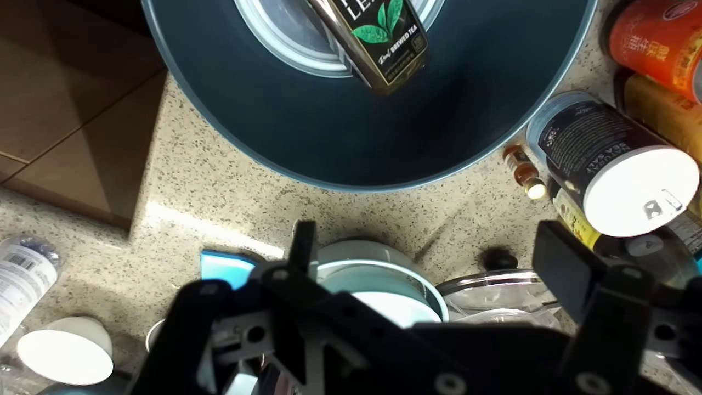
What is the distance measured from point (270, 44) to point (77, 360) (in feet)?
1.78

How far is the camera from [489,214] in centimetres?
50.7

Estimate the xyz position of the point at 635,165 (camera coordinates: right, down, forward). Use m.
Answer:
(0.218, -0.026, 0.312)

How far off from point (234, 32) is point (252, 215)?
0.777 ft

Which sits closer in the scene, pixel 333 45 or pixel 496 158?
pixel 333 45

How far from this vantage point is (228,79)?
32.8cm

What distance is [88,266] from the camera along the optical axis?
1.846 ft

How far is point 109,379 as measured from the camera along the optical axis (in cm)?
65.8

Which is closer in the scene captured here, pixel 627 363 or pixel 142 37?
pixel 627 363

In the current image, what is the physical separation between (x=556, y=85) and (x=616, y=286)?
215 mm

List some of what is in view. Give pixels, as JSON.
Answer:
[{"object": "see-through lid", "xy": [494, 297]}]

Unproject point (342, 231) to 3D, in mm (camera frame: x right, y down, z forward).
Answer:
(-15, 43, 524)

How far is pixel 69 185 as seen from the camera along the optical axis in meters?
0.60

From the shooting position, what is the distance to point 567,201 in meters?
0.43

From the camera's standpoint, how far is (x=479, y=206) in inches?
19.69

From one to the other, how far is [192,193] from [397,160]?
0.924ft

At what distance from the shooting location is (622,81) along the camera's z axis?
0.41 m
